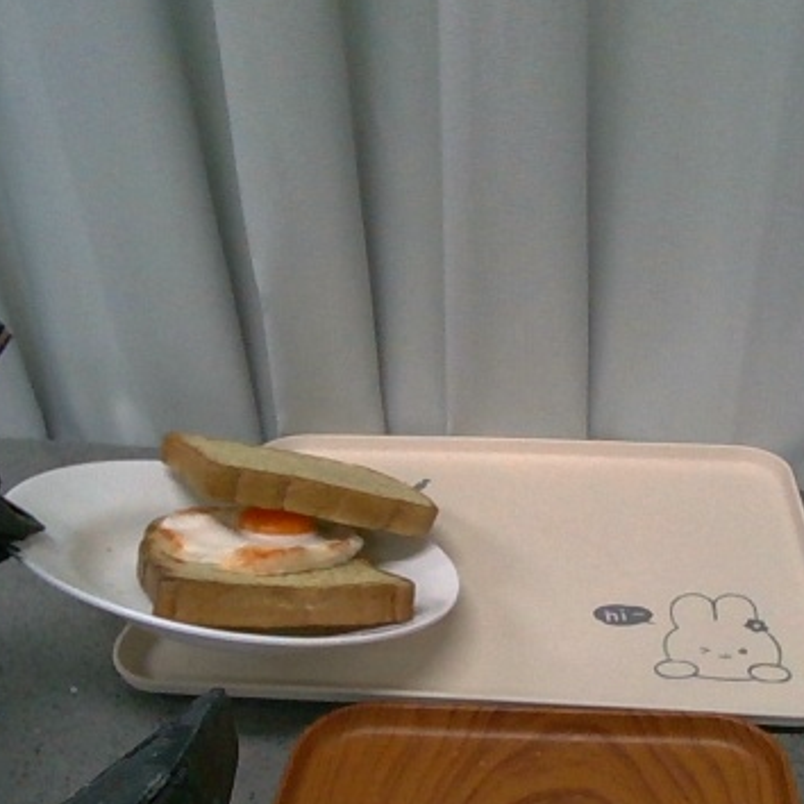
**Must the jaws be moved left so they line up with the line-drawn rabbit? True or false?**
False.

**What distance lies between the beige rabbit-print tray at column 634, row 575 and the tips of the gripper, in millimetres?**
Around 438 millimeters.

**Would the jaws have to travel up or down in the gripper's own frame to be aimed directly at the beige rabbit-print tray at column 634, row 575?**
Down.

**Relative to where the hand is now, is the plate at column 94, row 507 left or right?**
Left.

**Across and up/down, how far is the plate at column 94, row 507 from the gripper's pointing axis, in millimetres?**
228 millimeters to the left; 163 millimeters down.

